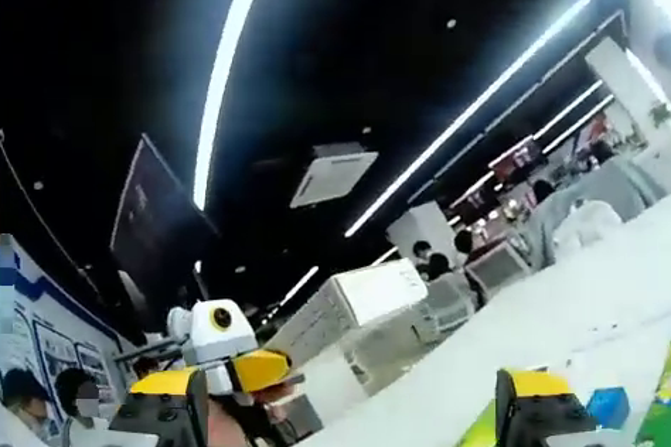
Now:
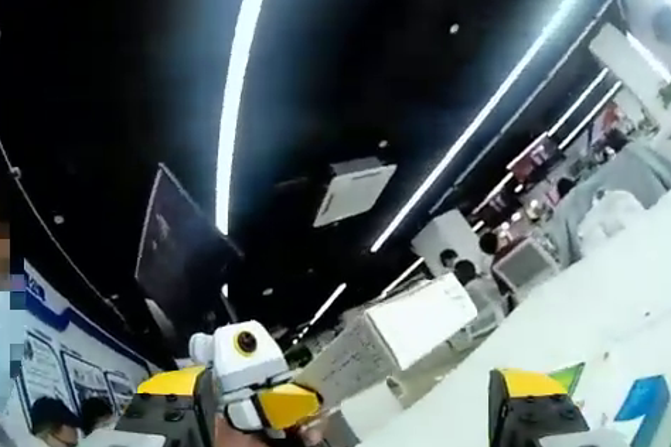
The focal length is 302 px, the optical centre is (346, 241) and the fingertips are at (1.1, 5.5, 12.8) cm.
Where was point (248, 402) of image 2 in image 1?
[222, 367]
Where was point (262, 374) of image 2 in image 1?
[234, 349]
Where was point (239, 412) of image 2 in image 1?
[213, 377]
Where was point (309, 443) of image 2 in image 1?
[273, 420]
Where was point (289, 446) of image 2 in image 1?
[254, 420]
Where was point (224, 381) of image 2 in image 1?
[199, 352]
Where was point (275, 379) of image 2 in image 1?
[246, 353]
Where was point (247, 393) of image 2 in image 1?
[220, 362]
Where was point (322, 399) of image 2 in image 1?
[290, 362]
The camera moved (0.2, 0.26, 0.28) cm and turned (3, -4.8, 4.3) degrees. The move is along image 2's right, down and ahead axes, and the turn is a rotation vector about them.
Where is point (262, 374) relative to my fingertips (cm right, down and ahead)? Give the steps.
Match in image 1: (234, 349)
Lens distortion: too large to triangulate
Estimated depth: about 26.0 cm
Right of the camera: about -8.0 cm
Down from the camera: about 12.7 cm
From the fingertips = (right, down, depth) - fingertips = (-8.0, 12.7, 26.0) - (1.1, 5.5, 12.8) = (-9.1, 7.2, 13.2) cm
Between the fingers? no
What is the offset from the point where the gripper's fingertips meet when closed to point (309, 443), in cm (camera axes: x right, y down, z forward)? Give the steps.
Match in image 1: (273, 420)
Lens distortion: too large to triangulate
Estimated depth: about 23.5 cm
Right of the camera: about -3.5 cm
Down from the camera: about 19.0 cm
From the fingertips = (right, down, depth) - fingertips = (-3.5, 19.0, 23.5) - (1.1, 5.5, 12.8) = (-4.6, 13.5, 10.7) cm
Between the fingers? no
